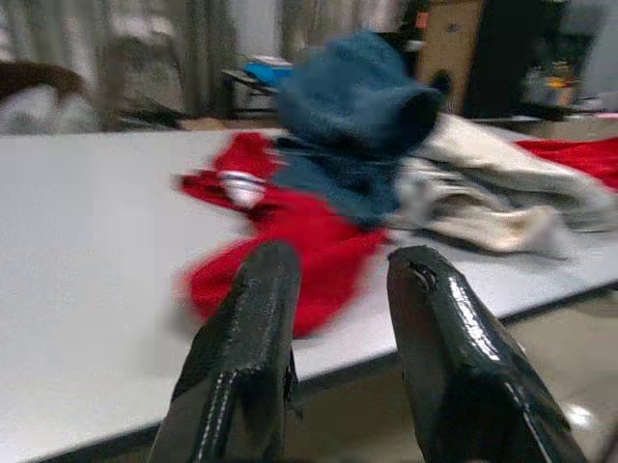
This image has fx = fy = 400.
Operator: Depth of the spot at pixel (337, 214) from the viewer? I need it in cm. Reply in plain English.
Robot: I'd estimate 36.3 cm.
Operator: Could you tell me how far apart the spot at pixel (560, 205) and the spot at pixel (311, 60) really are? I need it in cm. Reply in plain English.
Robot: My estimate is 35.3 cm.
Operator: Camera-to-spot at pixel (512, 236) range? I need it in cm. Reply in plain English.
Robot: The camera is 40.1 cm from the spot at pixel (512, 236).
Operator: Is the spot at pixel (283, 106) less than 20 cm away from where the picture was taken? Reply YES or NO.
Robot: NO.
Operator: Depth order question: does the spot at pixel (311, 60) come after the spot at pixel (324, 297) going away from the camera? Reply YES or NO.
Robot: YES.
